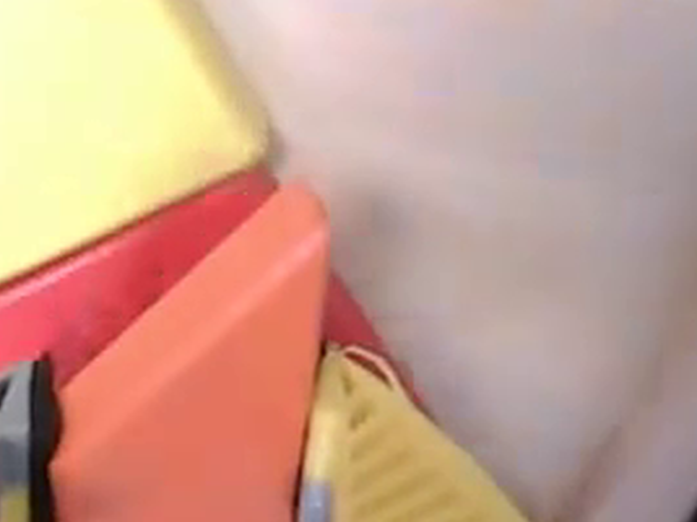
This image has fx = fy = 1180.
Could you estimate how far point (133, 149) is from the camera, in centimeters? 12 centimeters
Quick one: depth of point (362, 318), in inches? 5 inches
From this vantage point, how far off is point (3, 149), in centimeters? 12 centimeters
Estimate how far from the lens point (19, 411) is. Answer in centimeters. 11 centimeters
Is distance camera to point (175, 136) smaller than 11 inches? yes
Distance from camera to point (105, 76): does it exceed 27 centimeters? no
